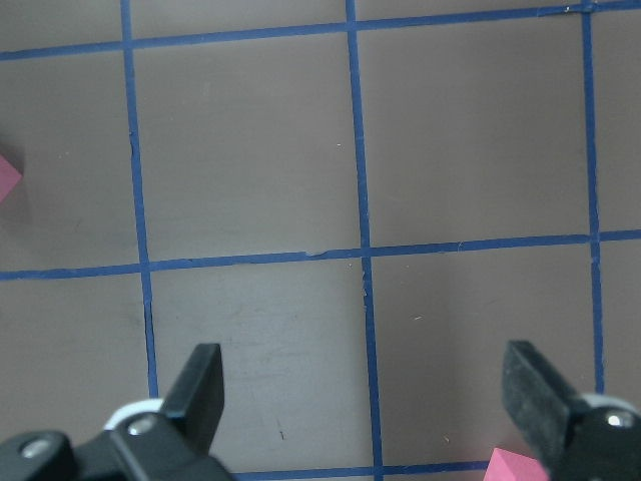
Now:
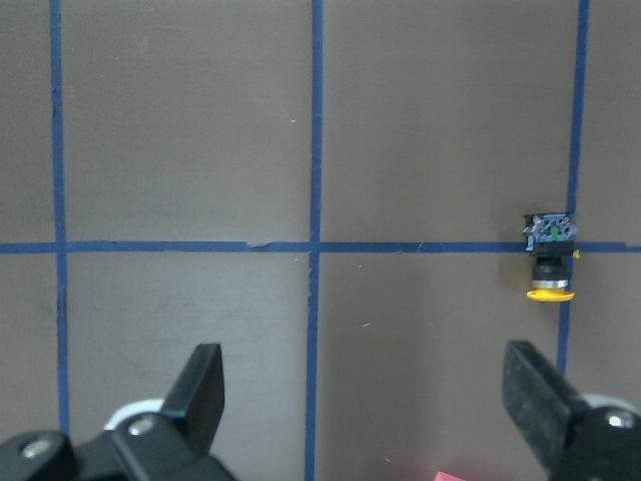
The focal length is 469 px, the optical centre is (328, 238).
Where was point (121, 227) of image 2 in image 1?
[196, 247]
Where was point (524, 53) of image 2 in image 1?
[539, 69]
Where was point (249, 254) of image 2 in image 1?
[309, 262]
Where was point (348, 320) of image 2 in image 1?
[400, 315]
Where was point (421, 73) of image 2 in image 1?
[449, 94]
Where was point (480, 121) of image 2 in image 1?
[505, 131]
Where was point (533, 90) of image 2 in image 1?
[550, 100]
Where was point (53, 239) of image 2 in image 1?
[138, 261]
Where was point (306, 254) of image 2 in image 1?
[359, 258]
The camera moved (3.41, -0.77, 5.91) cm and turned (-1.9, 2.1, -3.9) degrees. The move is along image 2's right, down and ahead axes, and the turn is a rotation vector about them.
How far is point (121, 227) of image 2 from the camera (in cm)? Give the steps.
Same point in image 1: (196, 247)
Lens distortion: small
With the camera's turn undone = (196, 247) rotated by (1.9, -2.1, 3.9) degrees = (177, 222)
Parallax in x = 177 − 121 = 56 px
Pixels from centre = 177 − 328 = -151 px
Depth = (focal length × move right − pixels from centre × move ahead) / parallax = (469 × 3.41 − (-151) × 5.91) / 56 = (1599.29 − (-892.41)) / 56 = 2491.7 / 56 = 44.5 cm
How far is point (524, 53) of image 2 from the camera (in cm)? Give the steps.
Same point in image 1: (539, 69)
Lens distortion: small
With the camera's turn undone = (539, 69) rotated by (1.9, -2.1, 3.9) degrees = (532, 68)
Parallax in y = 68 − 53 = 15 px
Pixels from centre = 68 − 238 = -170 px
Depth = (focal length × move down − pixels from centre × move ahead) / parallax = (469 × (-0.77) − (-170) × 5.91) / 15 = (-361.13 − (-1004.7)) / 15 = 643.57 / 15 = 42.9 cm
